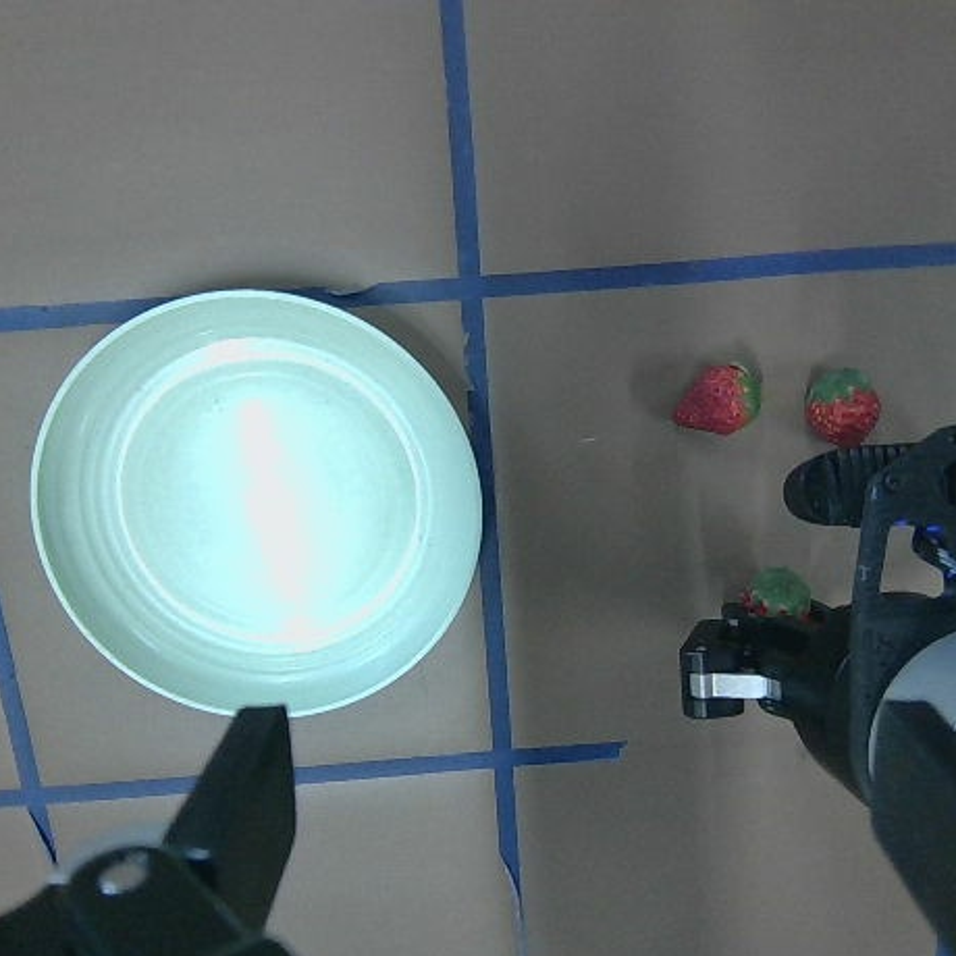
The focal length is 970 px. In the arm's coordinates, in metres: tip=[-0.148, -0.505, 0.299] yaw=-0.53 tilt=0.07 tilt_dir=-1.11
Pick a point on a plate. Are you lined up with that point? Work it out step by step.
Plate: at (256, 489)
Where the gripper would land: (511, 423)
Offset right in the picture ~ -0.117 m
Offset up in the picture ~ -0.026 m
Picture right, in the arm's axes = (cos(yaw), sin(yaw)) = (cos(-0.53), sin(-0.53)) = (0.863, -0.506)
Picture up, in the arm's axes = (-sin(yaw), cos(yaw)) = (0.506, 0.863)
Move = offset right * picture right + offset up * picture up = -0.117 * (0.863, -0.506) + (-0.026) * (0.506, 0.863) = (-0.114, 0.037) m
Target = tip + move = (-0.148, -0.505) + (-0.114, 0.037) = (-0.262, -0.468) m
Length of the move = sqrt((-0.114)**2 + 0.037**2) = 0.120 m
Lined up (within 0.02 m)? 0.120 >= 0.02, so no
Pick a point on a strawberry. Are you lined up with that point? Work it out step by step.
Strawberry: at (842, 406)
Where the gripper would land: (511, 423)
Offset right in the picture ~ 0.145 m
Offset up in the picture ~ 0.008 m
Picture right, in the arm's axes = (cos(yaw), sin(yaw)) = (cos(-0.53), sin(-0.53)) = (0.863, -0.506)
Picture up, in the arm's axes = (-sin(yaw), cos(yaw)) = (0.506, 0.863)
Move = offset right * picture right + offset up * picture up = 0.145 * (0.863, -0.506) + 0.008 * (0.506, 0.863) = (0.129, -0.066) m
Target = tip + move = (-0.148, -0.505) + (0.129, -0.066) = (-0.019, -0.571) m
Length of the move = sqrt(0.129**2 + (-0.066)**2) = 0.145 m
Lined up (within 0.02 m)? 0.145 >= 0.02, so no
